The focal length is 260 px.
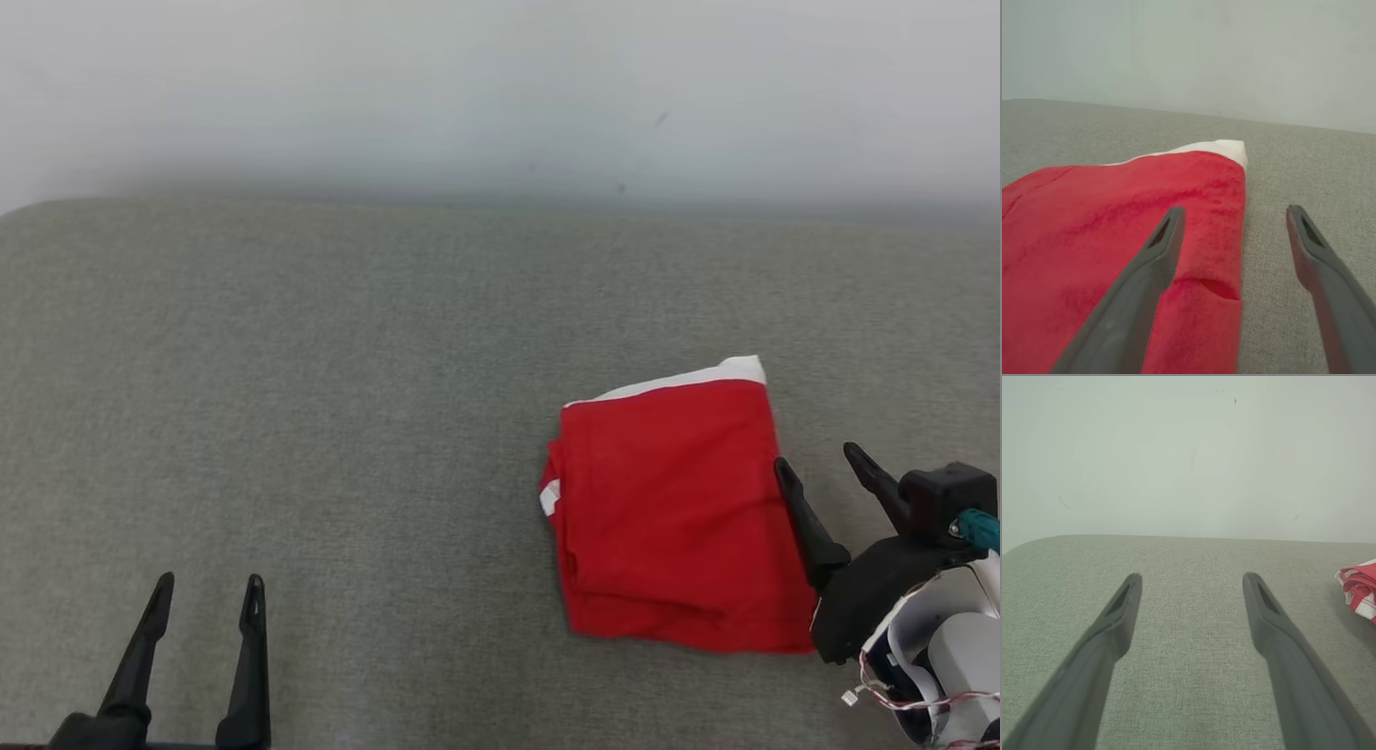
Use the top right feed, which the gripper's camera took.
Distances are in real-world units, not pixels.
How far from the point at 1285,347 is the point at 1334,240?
78 mm

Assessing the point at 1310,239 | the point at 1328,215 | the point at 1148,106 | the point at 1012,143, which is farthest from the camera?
the point at 1148,106

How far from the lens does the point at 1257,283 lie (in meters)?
0.146

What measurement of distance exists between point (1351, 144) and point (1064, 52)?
2.070 feet

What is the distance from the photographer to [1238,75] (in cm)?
47.6

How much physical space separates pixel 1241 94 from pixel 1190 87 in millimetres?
108

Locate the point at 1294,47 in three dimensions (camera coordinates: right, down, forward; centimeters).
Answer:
(17.0, -22.9, 40.6)

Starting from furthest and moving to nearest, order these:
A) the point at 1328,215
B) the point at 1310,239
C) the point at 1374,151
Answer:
1. the point at 1374,151
2. the point at 1328,215
3. the point at 1310,239

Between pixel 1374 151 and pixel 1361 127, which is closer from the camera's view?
pixel 1374 151

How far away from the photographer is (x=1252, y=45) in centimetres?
43.7

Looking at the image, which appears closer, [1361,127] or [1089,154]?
[1089,154]

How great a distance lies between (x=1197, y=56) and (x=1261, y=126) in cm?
25.4

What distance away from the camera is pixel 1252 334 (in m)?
0.126

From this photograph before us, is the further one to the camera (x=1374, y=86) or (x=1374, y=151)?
(x=1374, y=86)

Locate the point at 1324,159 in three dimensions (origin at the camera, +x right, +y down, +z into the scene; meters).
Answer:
(0.130, -0.028, 0.231)

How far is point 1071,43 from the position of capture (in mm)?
610

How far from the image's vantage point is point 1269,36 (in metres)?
0.416

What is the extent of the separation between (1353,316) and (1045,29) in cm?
75.1

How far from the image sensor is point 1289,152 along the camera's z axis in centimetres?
25.0

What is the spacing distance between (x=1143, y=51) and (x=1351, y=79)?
39.1 centimetres

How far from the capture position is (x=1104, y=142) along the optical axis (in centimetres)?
34.1

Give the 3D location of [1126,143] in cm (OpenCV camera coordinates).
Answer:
(-7.1, -5.1, 32.7)

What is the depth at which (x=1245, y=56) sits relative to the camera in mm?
452
